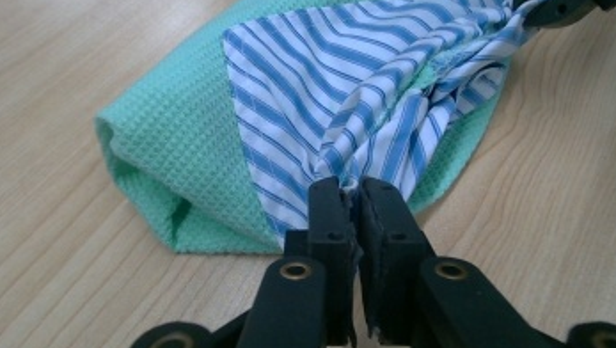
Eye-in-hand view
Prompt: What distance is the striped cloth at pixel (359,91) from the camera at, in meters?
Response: ~0.138 m

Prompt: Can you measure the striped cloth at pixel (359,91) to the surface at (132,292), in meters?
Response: ~0.107 m

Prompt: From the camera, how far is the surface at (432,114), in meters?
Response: ~0.134 m

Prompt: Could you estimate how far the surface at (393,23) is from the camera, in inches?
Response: ~6.4 in

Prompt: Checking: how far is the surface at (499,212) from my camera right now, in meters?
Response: ~0.139 m

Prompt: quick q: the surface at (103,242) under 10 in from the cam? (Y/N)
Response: Y

